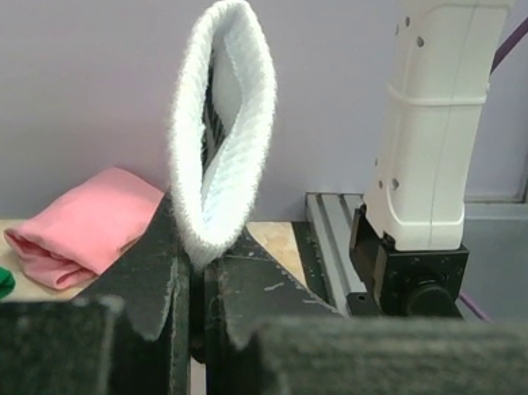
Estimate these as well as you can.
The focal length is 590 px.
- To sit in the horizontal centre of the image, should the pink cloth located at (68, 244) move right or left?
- Right.
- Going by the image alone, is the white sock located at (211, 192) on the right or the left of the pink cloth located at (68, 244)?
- Right.
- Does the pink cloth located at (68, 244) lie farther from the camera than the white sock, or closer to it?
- Farther.
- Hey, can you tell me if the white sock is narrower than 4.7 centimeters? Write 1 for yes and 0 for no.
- 1
